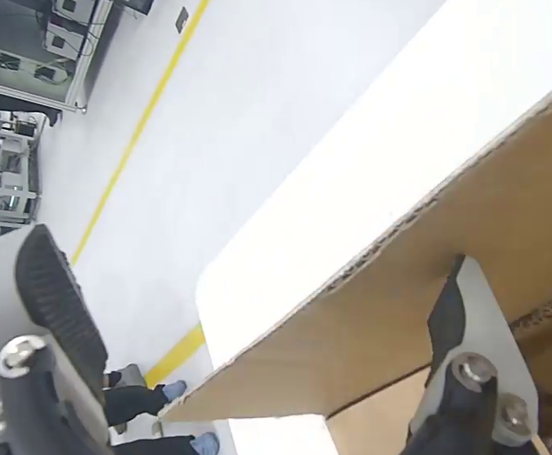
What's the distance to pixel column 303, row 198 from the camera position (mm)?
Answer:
516
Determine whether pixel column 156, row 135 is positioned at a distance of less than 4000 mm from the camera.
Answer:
Yes.
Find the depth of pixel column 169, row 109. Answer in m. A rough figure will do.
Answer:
2.17
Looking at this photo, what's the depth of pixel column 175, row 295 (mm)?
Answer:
1960
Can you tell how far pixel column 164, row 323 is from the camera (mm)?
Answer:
2007
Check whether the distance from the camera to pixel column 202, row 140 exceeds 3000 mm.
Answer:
No.
